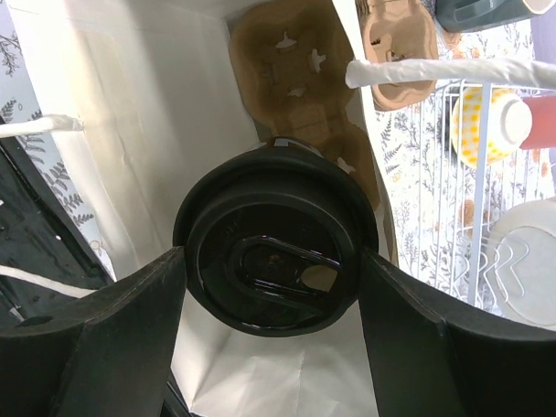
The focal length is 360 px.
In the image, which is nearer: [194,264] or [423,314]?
[423,314]

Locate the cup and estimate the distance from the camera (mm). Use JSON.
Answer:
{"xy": [256, 219], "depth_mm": 137}

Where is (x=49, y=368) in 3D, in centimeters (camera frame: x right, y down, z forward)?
(-3.8, 2.6, 5.8)

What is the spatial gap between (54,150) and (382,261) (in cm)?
29.7

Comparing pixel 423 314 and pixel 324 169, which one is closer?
pixel 423 314

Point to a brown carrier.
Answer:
(297, 69)

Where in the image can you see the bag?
[137,123]

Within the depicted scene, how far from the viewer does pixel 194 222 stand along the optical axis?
5.49 inches

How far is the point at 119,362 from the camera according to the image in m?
0.083

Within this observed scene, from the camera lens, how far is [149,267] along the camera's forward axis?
117 mm

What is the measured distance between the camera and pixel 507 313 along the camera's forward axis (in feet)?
1.745

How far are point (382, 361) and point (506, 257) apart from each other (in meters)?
0.514

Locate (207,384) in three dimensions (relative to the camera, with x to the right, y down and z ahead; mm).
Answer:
(-38, 94, 191)

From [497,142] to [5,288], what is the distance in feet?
1.863

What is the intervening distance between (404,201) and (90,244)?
1.281 feet

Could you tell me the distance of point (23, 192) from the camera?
29.9 centimetres

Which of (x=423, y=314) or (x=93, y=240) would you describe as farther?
(x=93, y=240)

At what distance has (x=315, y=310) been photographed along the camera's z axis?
0.144 metres

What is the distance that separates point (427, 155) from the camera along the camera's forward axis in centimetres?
50.5

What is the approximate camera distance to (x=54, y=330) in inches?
2.49
